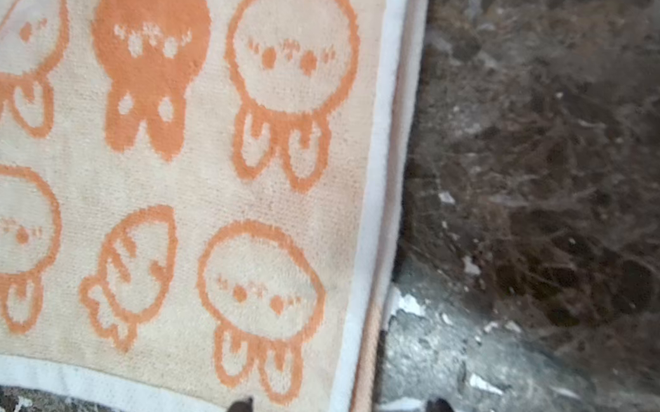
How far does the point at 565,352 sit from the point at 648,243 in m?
0.04

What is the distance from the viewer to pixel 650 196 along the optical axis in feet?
0.35

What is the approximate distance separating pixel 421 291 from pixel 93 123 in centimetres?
13.6

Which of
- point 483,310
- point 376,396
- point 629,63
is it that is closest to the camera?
point 629,63

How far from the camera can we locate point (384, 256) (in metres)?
0.14

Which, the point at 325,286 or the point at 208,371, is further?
the point at 208,371

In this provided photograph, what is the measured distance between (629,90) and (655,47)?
0.035 feet

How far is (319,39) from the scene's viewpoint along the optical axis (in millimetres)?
134

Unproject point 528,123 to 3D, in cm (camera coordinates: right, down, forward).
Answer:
(5.5, -2.2, 11.7)

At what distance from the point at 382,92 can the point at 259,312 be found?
83mm

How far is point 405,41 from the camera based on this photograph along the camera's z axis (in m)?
0.13

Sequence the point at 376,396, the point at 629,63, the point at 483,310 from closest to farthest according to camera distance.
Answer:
the point at 629,63
the point at 483,310
the point at 376,396

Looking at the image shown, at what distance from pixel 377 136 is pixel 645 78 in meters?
0.07

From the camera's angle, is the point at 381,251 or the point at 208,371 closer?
the point at 381,251

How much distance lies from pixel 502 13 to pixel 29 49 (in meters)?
0.18

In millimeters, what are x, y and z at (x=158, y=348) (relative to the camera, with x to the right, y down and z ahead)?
(-67, 52, 172)

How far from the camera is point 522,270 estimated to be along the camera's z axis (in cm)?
12.4

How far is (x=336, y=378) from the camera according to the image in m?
0.15

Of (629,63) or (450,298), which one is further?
(450,298)

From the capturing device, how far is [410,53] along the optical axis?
0.416 feet

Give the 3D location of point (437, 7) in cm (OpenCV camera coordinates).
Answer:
(3.2, -5.5, 12.2)

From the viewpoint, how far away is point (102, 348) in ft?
0.59

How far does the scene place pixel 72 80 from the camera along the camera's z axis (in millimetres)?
166
